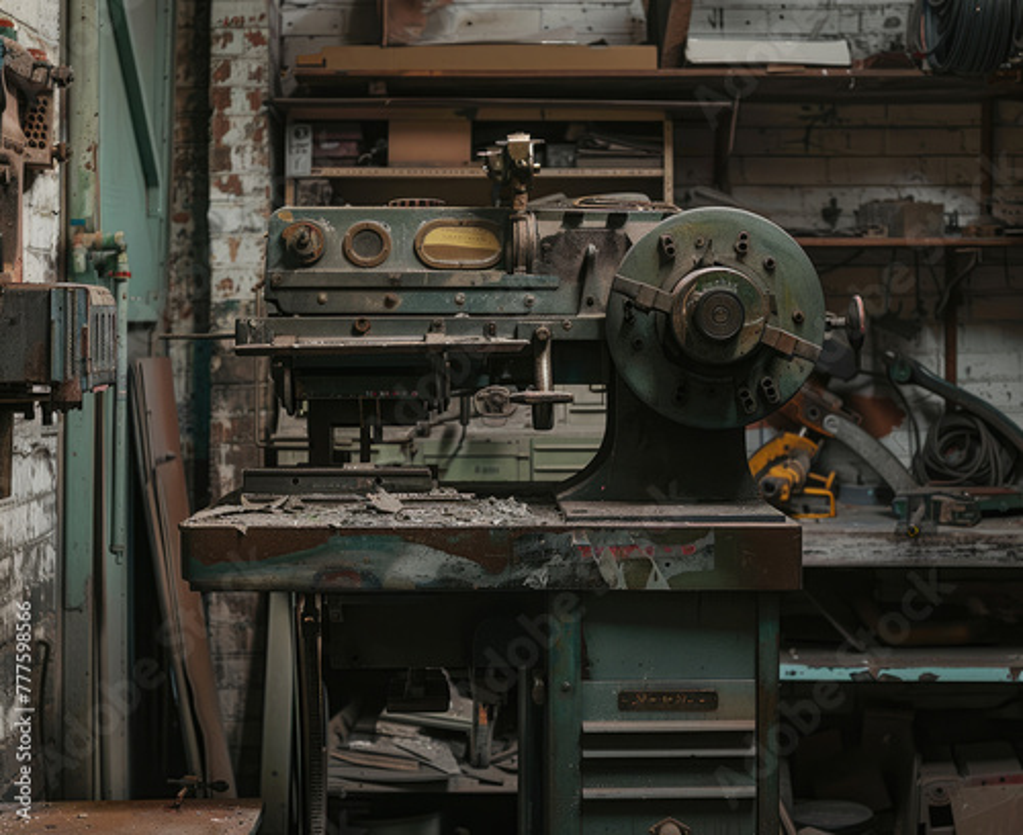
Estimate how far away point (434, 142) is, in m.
3.549
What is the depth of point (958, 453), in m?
3.638
